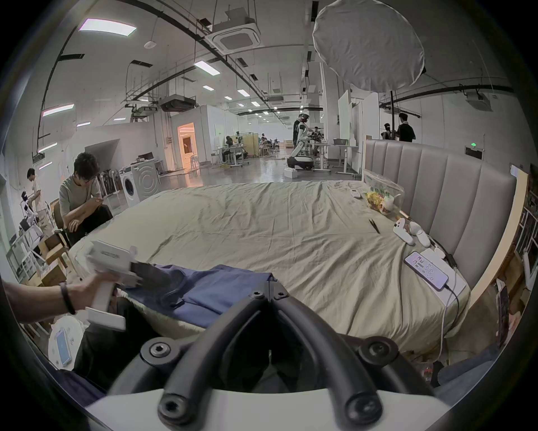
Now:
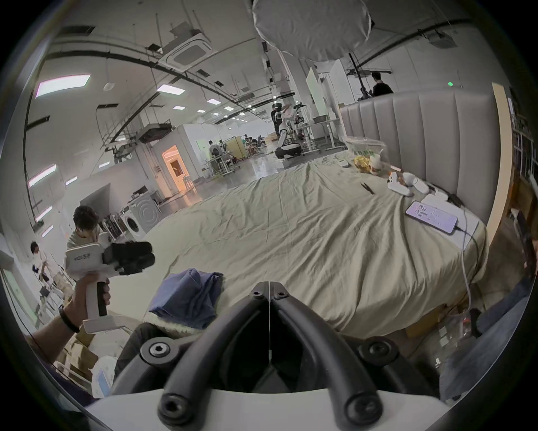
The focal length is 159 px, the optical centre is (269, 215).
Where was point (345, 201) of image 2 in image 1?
[352, 233]
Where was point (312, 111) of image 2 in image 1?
[334, 132]
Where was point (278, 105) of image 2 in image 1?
[305, 116]
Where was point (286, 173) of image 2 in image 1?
[297, 186]
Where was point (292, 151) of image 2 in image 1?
[303, 164]
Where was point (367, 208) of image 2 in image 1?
[371, 245]
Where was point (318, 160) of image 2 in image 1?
[331, 182]
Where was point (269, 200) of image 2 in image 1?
[276, 208]
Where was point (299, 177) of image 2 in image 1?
[310, 194]
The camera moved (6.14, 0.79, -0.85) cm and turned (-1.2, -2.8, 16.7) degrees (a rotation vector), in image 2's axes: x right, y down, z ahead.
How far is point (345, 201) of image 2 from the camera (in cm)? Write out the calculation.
Same point in image 1: (352, 233)
Lens distortion: too large to triangulate
Depth by eye ~ 53.1 cm
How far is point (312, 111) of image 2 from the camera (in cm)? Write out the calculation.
Same point in image 1: (334, 132)
Lens distortion: too large to triangulate
Depth by eye ~ 476.8 cm
